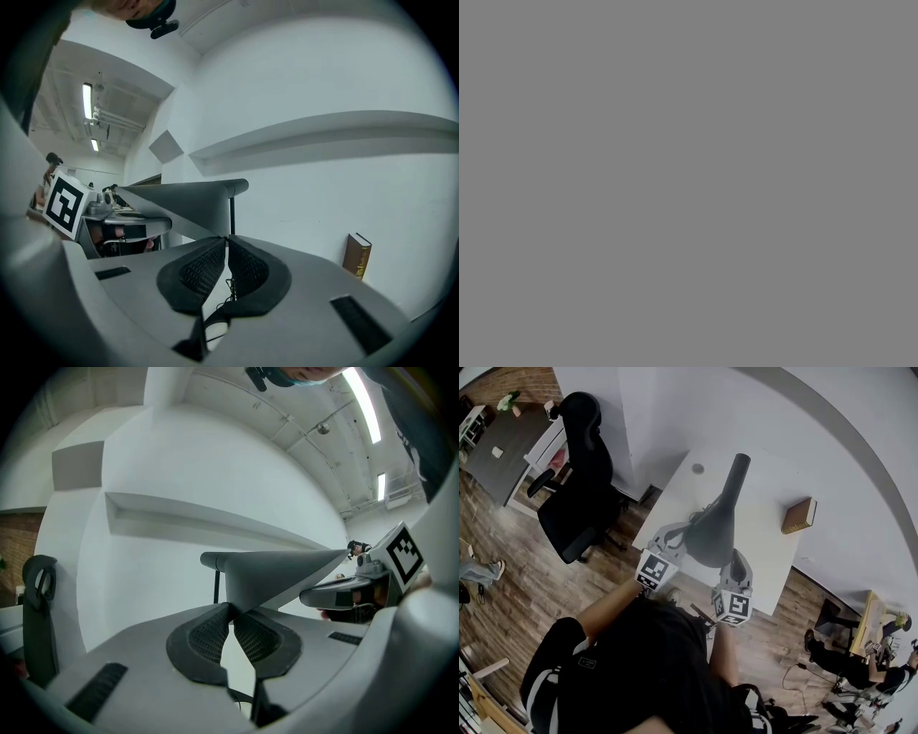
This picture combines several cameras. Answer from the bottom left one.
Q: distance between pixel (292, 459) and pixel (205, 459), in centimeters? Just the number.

178.0

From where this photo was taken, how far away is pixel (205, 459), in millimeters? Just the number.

542

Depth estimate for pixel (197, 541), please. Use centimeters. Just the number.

59.8

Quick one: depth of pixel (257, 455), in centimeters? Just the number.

83.5

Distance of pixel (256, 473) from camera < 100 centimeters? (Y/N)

Y

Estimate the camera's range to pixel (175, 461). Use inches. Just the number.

17.8

